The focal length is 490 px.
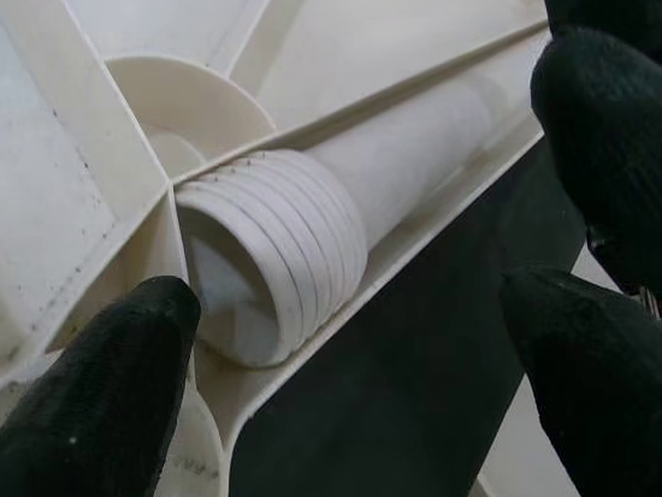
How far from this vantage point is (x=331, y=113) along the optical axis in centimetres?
15.7

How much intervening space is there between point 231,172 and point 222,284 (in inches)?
1.10

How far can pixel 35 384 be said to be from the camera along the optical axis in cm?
6.5

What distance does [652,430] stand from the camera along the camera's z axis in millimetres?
59

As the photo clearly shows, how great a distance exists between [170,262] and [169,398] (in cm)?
4.5

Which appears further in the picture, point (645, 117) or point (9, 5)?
point (9, 5)

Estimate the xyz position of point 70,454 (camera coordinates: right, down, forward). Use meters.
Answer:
(-0.031, 0.025, 0.057)

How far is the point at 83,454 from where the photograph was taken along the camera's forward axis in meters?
0.058

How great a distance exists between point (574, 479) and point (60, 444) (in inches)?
2.81

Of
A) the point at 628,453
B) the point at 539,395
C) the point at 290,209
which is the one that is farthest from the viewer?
the point at 290,209

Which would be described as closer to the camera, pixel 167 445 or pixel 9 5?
pixel 167 445

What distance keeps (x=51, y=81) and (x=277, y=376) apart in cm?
10.4

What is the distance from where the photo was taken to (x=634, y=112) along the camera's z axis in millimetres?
71

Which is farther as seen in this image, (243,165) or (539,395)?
(243,165)

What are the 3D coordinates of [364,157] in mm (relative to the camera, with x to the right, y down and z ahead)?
(10, -29, 156)

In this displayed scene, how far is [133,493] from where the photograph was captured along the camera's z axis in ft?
0.209

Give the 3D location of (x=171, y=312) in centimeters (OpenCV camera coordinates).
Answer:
(-2.8, 1.1, 8.2)

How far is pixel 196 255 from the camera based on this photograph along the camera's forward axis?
0.115 metres

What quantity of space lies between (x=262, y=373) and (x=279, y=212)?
0.157ft

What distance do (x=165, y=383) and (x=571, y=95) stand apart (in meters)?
0.080

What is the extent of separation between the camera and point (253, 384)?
0.130 m

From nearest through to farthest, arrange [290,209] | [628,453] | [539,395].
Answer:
[628,453] → [539,395] → [290,209]

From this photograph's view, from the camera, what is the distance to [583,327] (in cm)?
7.2
